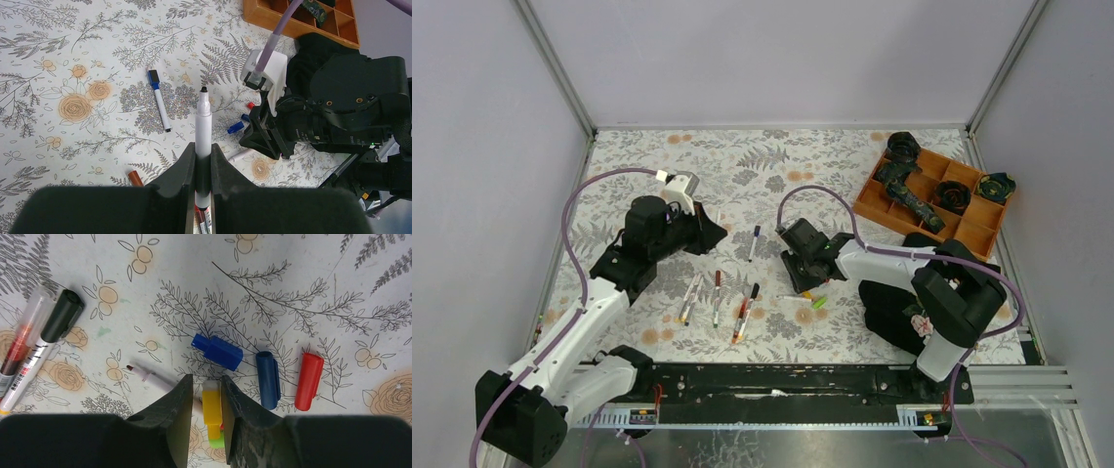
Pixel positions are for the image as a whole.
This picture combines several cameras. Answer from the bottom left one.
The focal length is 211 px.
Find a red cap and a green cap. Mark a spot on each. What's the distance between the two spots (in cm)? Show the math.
Red cap: at (308, 380), depth ≈ 13.7 cm
Green cap: at (216, 444), depth ≈ 16.9 cm
Gap across the image ≈ 8.1 cm
Depth gap = 16.9 - 13.7 = 3.2 cm
Straight-line distance = √(gap across the image² + depth gap²) = √(8.1² + 3.2²) = 8.7 cm
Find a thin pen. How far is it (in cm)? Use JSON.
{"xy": [146, 374], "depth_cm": 16.0}
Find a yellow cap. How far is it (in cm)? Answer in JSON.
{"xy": [212, 406], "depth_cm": 14.3}
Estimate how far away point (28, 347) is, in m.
0.150
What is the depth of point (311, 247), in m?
0.113
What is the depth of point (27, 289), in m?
0.141
